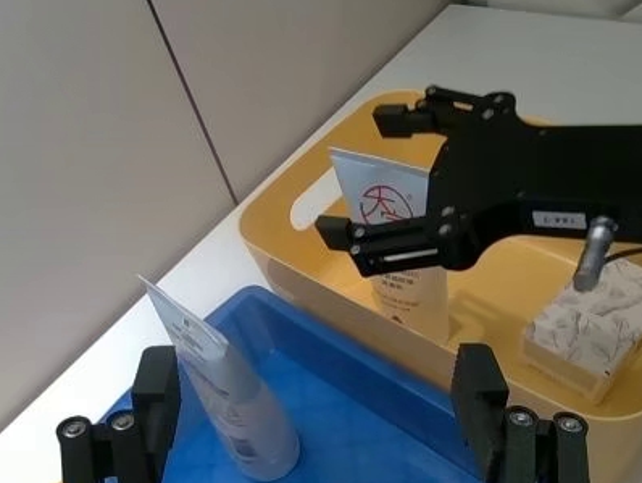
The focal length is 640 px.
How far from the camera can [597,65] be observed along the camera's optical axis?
769 mm

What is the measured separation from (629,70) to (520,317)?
403 millimetres

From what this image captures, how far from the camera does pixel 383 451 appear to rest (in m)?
0.43

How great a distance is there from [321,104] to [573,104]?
0.28 m

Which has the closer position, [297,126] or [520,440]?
[520,440]

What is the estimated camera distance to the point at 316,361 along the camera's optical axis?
46.9 cm

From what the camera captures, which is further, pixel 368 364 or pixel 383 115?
pixel 368 364

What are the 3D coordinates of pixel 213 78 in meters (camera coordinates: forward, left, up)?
(0.610, 0.102, 0.153)

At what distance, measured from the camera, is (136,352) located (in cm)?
54.4

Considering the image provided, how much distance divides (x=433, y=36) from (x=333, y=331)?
56.9 centimetres

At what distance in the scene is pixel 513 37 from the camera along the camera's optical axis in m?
0.84

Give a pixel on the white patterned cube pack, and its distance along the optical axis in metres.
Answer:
[599,327], 0.430 metres

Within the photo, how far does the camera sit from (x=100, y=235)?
0.55 metres

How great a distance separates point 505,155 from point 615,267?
24.1 centimetres

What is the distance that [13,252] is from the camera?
1.562 ft

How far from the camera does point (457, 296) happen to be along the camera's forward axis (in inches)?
20.82

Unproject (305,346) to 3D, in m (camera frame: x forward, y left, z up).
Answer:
(0.468, 0.012, -0.078)

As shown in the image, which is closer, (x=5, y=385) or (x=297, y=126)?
(x=5, y=385)
